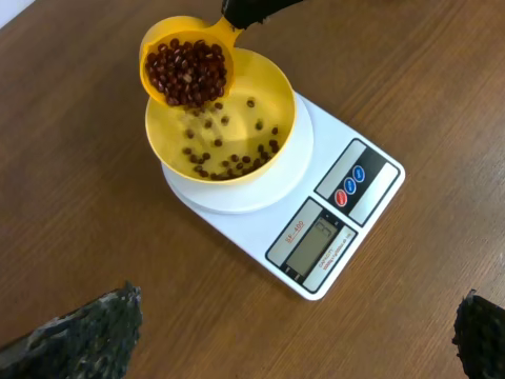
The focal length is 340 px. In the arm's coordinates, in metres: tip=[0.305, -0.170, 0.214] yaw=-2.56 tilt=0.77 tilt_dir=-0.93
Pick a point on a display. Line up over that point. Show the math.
Display: pixel (320, 235)
Spot straight below the gripper: (314, 303)
Error right in the picture ≈ 0.006 m
Error up in the picture ≈ 0.060 m
Picture right, in the arm's axes = (cos(yaw), sin(yaw)) = (cos(-2.56), sin(-2.56)) = (-0.836, -0.549)
Picture up, in the arm's axes = (-sin(yaw), cos(yaw)) = (0.549, -0.836)
Move = error right · picture right + error up · picture up = 0.006 · (-0.836, -0.549) + 0.060 · (0.549, -0.836) = (0.028, -0.053) m
Goal = tip + move = (0.305, -0.170) + (0.028, -0.053) = (0.333, -0.223) m
Length of the move = √(0.028² + (-0.053)²) = 0.060 m
Lined up already (within 0.02 m)? 0.060 ≥ 0.02, so no
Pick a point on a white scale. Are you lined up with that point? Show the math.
White scale: pixel (297, 216)
Spot straight below the gripper: (314, 303)
Error right in the picture ≈ -0.015 m
Error up in the picture ≈ 0.076 m
Picture right, in the arm's axes = (cos(yaw), sin(yaw)) = (cos(-2.56), sin(-2.56)) = (-0.836, -0.549)
Picture up, in the arm's axes = (-sin(yaw), cos(yaw)) = (0.549, -0.836)
Move = error right · picture right + error up · picture up = -0.015 · (-0.836, -0.549) + 0.076 · (0.549, -0.836) = (0.054, -0.055) m
Goal = tip + move = (0.305, -0.170) + (0.054, -0.055) = (0.359, -0.225) m
Length of the move = √(0.054² + (-0.055)²) = 0.077 m
Lined up (within 0.02 m)? 0.077 ≥ 0.02, so no
